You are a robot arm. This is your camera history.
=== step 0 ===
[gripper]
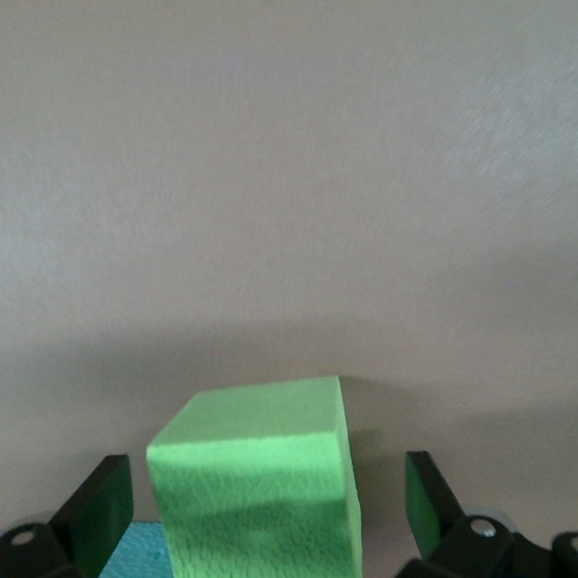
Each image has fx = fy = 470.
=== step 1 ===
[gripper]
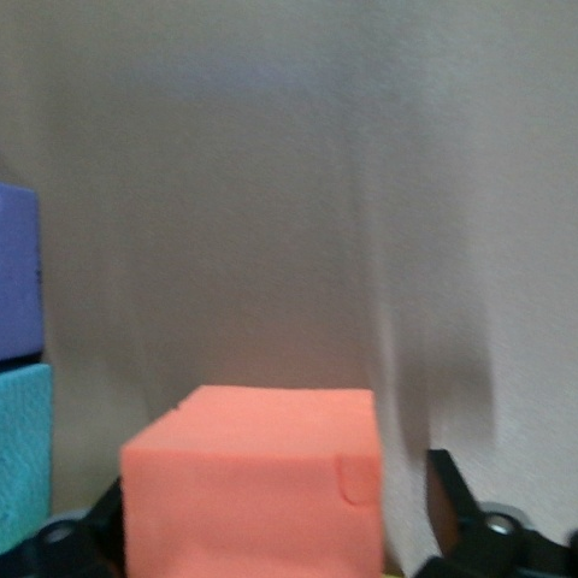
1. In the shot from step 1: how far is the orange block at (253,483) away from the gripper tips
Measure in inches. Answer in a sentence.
From the end effector fingertips to the orange block at (253,483) it is 2.4 inches.
